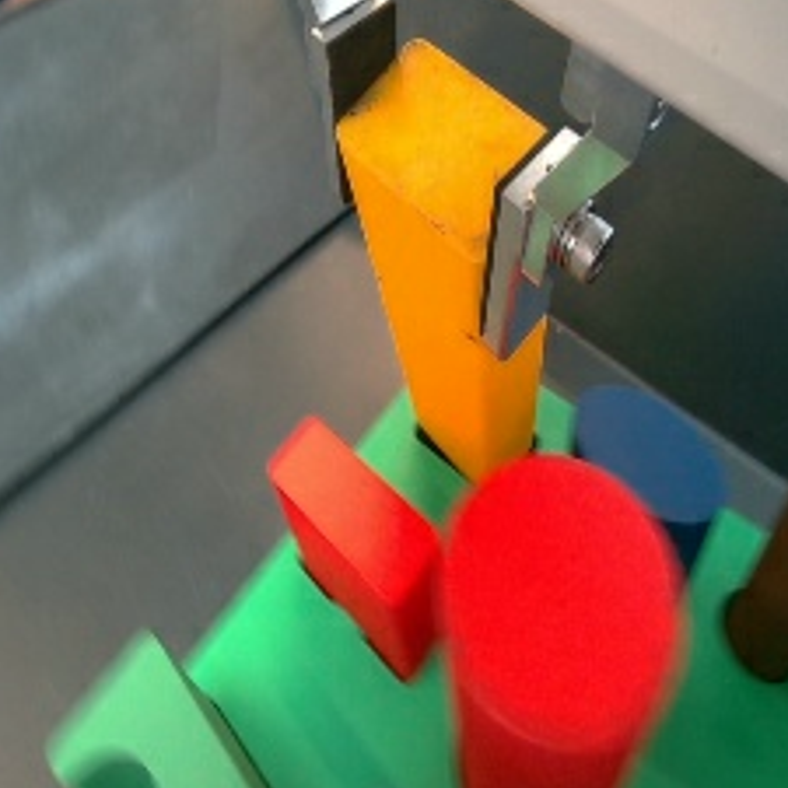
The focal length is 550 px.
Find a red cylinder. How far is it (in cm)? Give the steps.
Pixel: (562, 593)
Edge pixels: (446, 625), (681, 625)
Span in pixels = 681 - 446 = 235 px
Actual span ≈ 4.7 cm
Distance = focal length × actual span / span in pixels = 550 × 4.7 / 235 = 11.0 cm
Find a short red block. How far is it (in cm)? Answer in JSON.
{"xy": [365, 544], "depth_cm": 17.9}
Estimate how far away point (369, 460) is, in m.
0.255
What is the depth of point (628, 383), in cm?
32.8
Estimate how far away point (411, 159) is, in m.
0.129
